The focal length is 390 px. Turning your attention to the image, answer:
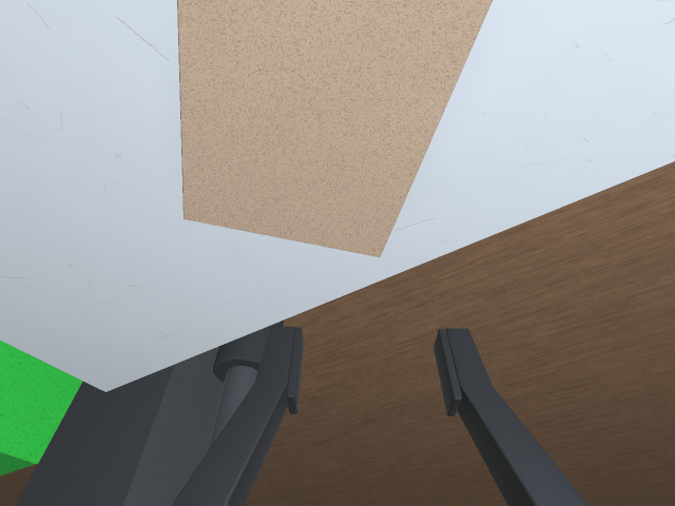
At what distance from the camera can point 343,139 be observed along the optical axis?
289 millimetres

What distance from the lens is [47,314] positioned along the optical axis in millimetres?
518

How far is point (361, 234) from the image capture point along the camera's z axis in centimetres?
35.0

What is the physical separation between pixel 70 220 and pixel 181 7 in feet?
0.91

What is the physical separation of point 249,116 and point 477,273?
1.18 m

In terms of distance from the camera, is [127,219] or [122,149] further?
[127,219]

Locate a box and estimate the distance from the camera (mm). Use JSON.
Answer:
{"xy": [314, 111], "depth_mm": 275}

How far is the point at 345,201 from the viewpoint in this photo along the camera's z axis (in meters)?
0.33

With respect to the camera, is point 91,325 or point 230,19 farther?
point 91,325

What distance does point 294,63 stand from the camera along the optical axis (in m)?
0.25

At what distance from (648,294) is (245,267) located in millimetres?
1510

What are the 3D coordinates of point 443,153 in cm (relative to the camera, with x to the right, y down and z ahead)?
(9.3, -8.8, 34.8)

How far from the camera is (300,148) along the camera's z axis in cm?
29.5

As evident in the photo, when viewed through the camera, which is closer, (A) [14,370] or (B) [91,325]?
(B) [91,325]

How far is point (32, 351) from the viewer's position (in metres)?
0.58

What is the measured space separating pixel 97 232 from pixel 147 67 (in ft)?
0.65

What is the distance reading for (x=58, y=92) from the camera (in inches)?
12.55

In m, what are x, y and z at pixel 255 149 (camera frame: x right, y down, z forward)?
(-0.061, -0.078, 0.296)
